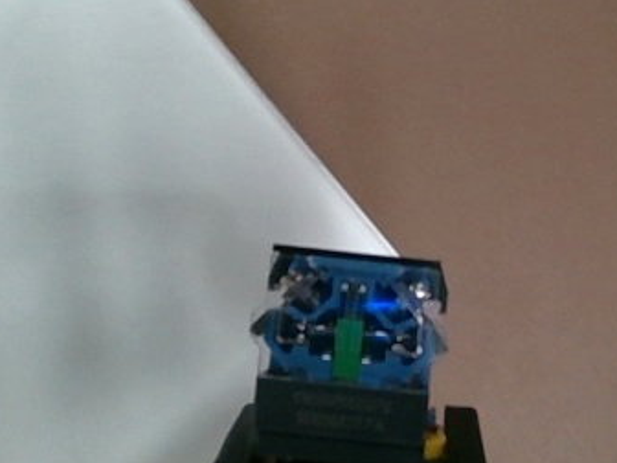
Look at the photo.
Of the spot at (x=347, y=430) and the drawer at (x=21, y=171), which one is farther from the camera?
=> drawer at (x=21, y=171)
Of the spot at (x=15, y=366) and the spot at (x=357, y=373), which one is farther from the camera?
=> spot at (x=15, y=366)
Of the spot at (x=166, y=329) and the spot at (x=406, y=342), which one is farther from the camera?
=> spot at (x=166, y=329)
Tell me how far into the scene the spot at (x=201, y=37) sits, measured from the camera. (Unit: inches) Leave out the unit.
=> 13
